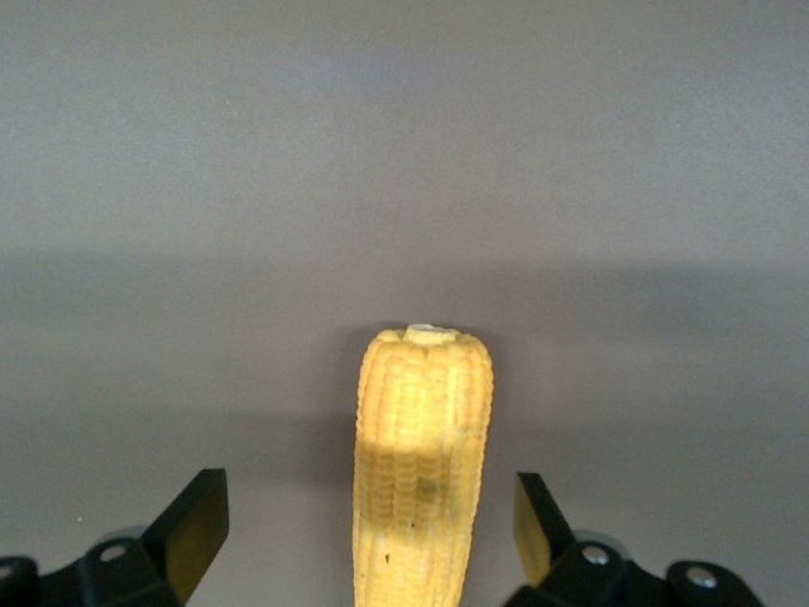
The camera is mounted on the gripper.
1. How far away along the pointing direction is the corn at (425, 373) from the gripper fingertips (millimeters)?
11 mm
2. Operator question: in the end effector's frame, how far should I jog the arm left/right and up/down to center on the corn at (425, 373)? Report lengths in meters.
right 0.017 m, up 0.035 m
